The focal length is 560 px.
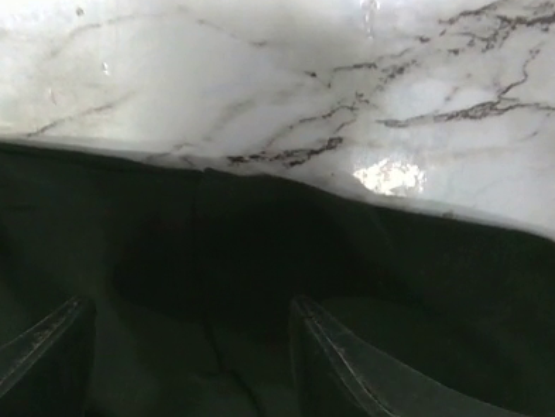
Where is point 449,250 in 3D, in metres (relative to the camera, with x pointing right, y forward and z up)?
(0.048, 0.161, -0.012)

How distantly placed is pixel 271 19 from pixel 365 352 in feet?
0.268

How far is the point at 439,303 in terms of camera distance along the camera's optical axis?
16.8cm

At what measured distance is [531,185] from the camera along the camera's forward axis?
158 millimetres

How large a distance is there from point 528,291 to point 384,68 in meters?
0.078

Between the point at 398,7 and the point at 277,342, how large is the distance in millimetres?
100

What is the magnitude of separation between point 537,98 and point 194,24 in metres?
0.087

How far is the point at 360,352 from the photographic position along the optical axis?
10.0cm

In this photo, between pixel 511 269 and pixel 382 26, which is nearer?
pixel 382 26

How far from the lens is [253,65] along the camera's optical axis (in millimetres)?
141

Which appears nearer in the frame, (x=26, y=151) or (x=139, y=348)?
(x=26, y=151)

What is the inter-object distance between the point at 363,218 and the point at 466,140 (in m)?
0.033

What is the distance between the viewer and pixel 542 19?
0.139 m

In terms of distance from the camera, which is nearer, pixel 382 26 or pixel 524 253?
pixel 382 26

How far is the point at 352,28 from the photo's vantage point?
138mm

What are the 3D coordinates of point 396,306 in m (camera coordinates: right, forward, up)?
(0.035, 0.169, -0.029)

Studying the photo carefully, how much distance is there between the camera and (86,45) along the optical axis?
0.137 metres

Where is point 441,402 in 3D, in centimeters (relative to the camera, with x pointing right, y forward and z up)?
(2.2, 7.7, -2.6)

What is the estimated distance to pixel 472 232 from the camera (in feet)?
0.525

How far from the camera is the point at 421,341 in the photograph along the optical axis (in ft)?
0.575

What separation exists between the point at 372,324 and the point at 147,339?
7.0 cm
